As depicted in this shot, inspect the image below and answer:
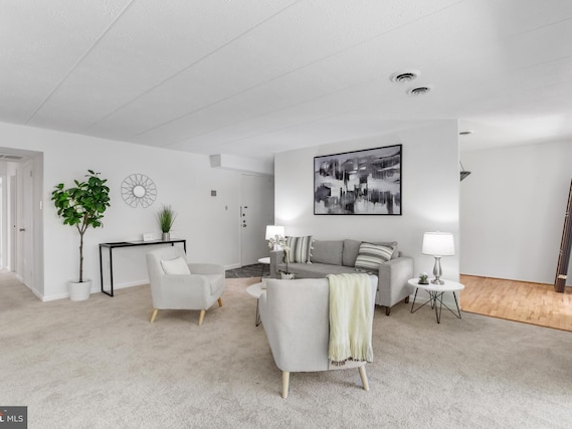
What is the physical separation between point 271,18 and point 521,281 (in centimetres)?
583

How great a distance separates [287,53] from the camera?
229 centimetres

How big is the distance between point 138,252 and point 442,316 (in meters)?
4.53

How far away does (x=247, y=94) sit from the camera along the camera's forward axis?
309cm

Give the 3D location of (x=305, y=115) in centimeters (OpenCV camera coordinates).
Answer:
(22, -113, 372)

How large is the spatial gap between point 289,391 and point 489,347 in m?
1.92

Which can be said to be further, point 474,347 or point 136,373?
point 474,347

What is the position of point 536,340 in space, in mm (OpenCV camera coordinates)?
(2332, 1170, 3091)

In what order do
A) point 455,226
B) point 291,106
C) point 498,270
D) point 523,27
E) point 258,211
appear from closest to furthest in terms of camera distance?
point 523,27, point 291,106, point 455,226, point 498,270, point 258,211

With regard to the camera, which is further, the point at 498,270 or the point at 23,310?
the point at 498,270

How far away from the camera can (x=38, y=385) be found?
2.23m

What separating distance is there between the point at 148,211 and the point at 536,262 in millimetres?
6435

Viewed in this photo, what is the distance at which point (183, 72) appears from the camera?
2601 millimetres

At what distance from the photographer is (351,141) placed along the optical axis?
5033 millimetres

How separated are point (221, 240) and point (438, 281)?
4.16 m

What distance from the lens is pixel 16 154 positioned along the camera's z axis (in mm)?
4449

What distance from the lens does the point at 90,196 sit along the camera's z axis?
4401 mm

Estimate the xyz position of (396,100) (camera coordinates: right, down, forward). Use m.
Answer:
(1.10, -1.13, 3.27)

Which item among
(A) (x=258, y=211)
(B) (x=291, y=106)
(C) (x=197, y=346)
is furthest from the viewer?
(A) (x=258, y=211)

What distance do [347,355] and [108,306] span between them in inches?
130

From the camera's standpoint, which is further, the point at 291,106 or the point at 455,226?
the point at 455,226

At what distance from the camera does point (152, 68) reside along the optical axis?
2530mm

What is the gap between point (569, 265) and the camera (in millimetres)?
5124
